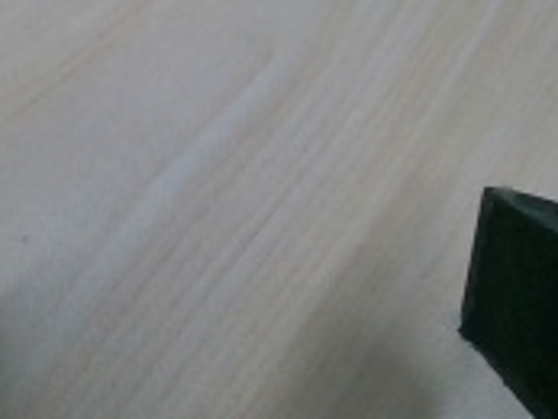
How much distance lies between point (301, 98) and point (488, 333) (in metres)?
0.06

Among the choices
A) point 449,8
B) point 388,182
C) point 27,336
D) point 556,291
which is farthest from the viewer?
point 449,8

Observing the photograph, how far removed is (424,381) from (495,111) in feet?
0.18

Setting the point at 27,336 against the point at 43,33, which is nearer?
the point at 27,336

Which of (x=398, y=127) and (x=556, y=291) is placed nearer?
(x=556, y=291)

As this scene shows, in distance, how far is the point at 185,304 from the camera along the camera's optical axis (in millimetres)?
115

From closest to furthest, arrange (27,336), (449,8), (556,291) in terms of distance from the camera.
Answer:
1. (556,291)
2. (27,336)
3. (449,8)

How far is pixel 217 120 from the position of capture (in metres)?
0.13

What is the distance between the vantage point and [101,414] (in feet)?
0.34

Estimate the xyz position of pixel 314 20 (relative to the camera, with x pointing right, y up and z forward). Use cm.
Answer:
(0.7, 3.9, 14.7)

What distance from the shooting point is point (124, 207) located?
0.395 feet

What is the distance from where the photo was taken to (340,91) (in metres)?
0.14

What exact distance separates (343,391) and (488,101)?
0.214ft

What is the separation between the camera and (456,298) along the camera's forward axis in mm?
124

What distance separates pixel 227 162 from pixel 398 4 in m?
0.05

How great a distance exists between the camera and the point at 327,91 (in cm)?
13.9

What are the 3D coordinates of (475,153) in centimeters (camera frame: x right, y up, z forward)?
(3.5, 1.1, 13.8)

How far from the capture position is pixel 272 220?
124 millimetres

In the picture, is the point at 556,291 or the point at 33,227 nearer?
the point at 556,291

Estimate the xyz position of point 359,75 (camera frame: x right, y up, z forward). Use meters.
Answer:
(0.015, 0.026, 0.142)

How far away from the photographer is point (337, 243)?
12.4 centimetres

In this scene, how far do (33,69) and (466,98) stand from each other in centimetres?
8.4

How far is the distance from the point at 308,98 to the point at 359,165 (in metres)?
0.02
